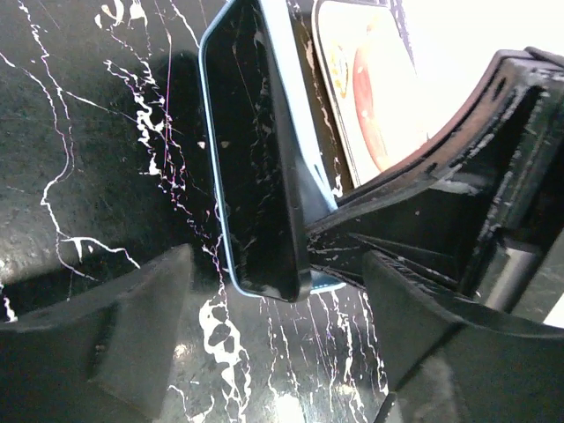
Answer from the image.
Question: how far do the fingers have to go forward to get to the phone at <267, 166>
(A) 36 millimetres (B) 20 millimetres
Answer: A

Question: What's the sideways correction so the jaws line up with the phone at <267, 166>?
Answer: left: 6 millimetres

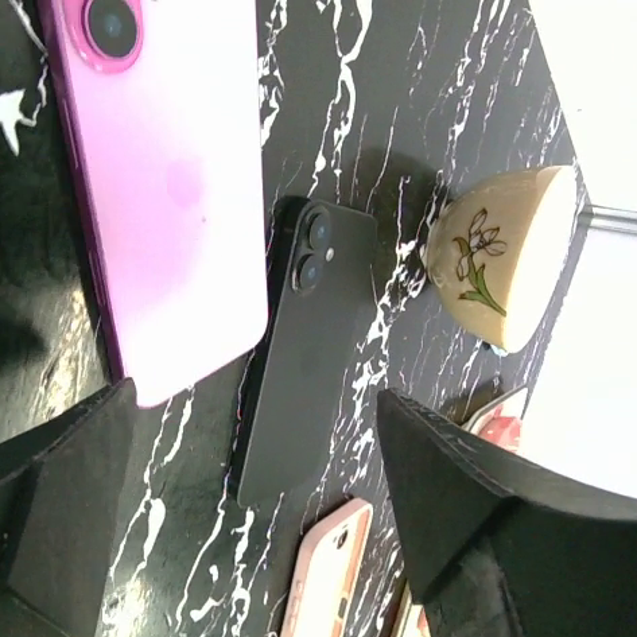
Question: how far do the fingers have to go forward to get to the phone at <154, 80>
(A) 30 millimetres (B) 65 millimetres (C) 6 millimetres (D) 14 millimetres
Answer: B

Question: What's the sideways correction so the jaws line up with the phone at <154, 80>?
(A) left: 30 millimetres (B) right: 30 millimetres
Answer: A

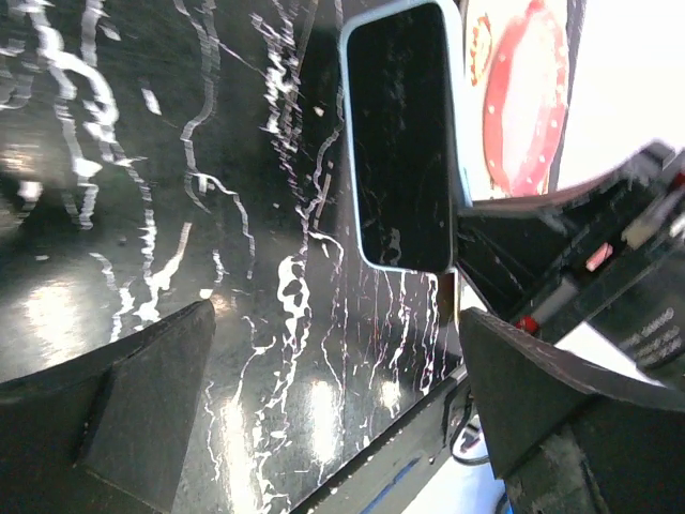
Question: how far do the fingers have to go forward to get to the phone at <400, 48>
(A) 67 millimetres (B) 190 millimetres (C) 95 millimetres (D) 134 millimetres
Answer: D

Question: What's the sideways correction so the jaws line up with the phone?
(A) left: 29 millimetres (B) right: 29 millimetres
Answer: B

